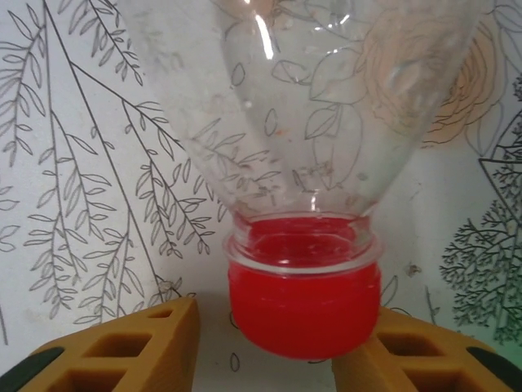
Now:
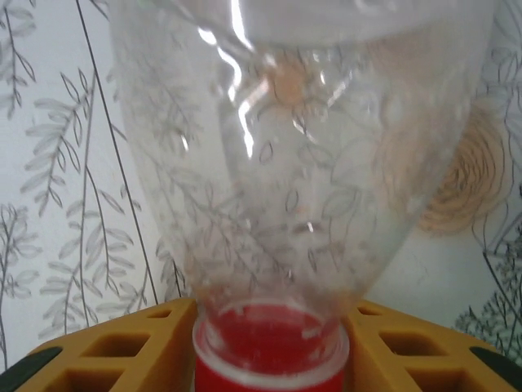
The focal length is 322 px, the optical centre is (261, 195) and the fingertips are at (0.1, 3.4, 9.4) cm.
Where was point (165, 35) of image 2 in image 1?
out of view
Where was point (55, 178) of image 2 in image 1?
[21, 126]
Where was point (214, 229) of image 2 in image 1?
[193, 161]
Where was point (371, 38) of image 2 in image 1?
out of view
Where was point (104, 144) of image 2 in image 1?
[66, 84]
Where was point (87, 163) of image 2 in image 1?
[52, 106]
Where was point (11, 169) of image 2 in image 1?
out of view
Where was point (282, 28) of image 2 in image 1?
out of view
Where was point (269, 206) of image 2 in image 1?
[248, 131]
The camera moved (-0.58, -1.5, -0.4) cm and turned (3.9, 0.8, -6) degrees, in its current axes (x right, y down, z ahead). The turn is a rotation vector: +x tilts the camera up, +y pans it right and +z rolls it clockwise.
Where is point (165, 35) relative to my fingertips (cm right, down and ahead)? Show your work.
Match in image 1: out of view, so can't triangulate
Depth by eye ≈ 8.9 cm
Right of the camera = (x − centre x) × depth ÷ focal length = (165 − 261) × 8.9 ÷ 322 = -2.7 cm
Down from the camera = (y − centre y) × depth ÷ focal length = (35 − 195) × 8.9 ÷ 322 = -4.4 cm
Offset = (right, down, depth) − fingertips = (-2.7, -4.4, 8.9) − (0.1, 3.4, 9.4) = (-2.8, -7.8, -0.5) cm
Between the fingers? no
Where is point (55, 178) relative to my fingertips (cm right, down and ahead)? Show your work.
Match in image 1: (21, 126)
Lens distortion: small
With the camera's turn undone = (21, 126) rotated by (-3.9, -0.8, 6) degrees = (25, 123)
Shift in y = 123 − 178 = -55 px
Pixels from centre = 123 − 195 = -72 px
Depth = (focal length × move down − pixels from centre × move ahead) ÷ shift = (322 × (-1.5) − (-72) × (-0.4)) ÷ (-55) = (-483 − 28.8) ÷ (-55) = -511.8 ÷ (-55) = 9.3 cm
Right of the camera = (x − centre x) × depth ÷ focal length = (55 − 261) × 9.3 ÷ 322 = -5.9 cm
Down from the camera = (y − centre y) × depth ÷ focal length = (178 − 195) × 9.3 ÷ 322 = -0.5 cm
Offset = (right, down, depth) − fingertips = (-5.9, -0.5, 9.3) − (0.1, 3.4, 9.4) = (-6.0, -3.9, -0.1) cm
Between the fingers? no
